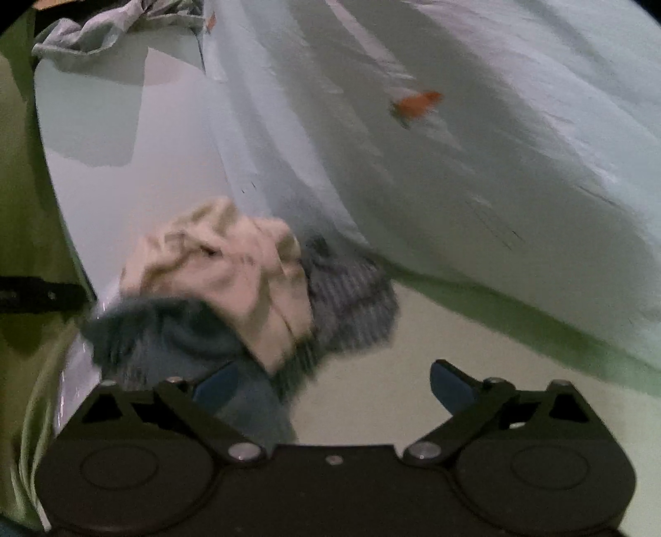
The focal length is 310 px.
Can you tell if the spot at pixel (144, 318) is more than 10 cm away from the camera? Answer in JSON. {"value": true}
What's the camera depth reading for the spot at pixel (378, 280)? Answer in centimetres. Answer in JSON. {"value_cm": 48.0}
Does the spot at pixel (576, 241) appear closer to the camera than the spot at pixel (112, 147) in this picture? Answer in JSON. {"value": true}
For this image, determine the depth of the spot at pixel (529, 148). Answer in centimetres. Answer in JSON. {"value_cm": 21.8}
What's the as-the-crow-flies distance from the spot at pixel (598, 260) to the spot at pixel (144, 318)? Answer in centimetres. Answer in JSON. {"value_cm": 46.4}
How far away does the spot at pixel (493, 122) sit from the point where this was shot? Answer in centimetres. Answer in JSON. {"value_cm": 22.9}
